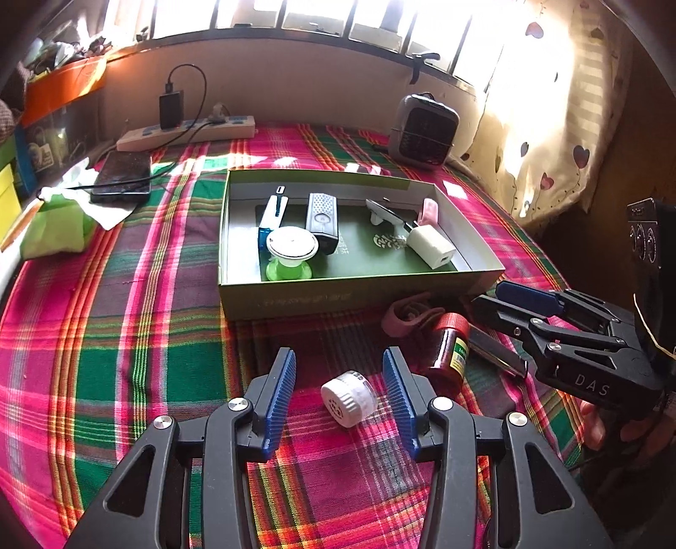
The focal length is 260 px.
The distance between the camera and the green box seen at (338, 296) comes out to 16.5 centimetres.
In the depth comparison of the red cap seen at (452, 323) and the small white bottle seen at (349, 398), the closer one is the small white bottle.
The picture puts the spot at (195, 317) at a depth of 15.3 centimetres.
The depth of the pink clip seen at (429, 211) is 26.3 centimetres.
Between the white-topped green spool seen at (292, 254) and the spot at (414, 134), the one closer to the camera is the white-topped green spool seen at (292, 254).
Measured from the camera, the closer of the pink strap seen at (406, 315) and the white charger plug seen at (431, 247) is the pink strap.
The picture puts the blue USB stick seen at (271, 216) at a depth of 19.9 centimetres.
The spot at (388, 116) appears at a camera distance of 51.4 centimetres.
